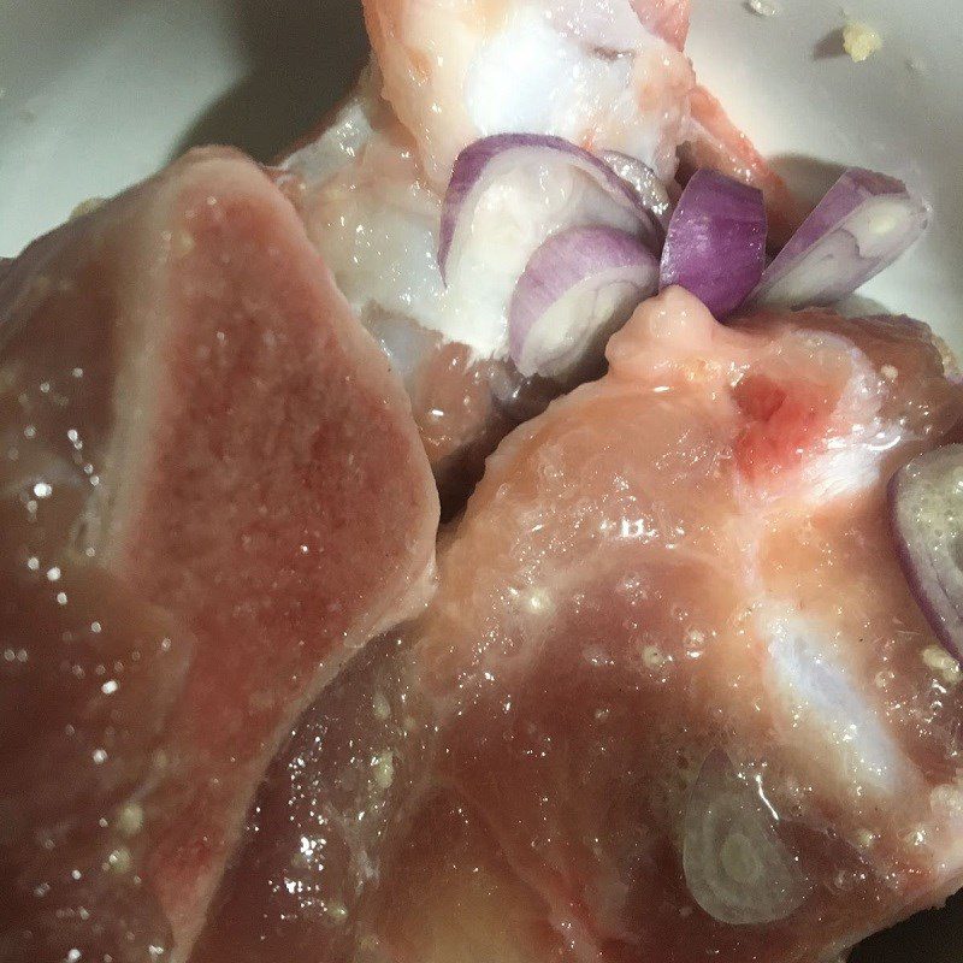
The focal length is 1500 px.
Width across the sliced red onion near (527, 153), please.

0.022 m.

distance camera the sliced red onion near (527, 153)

0.184 m.

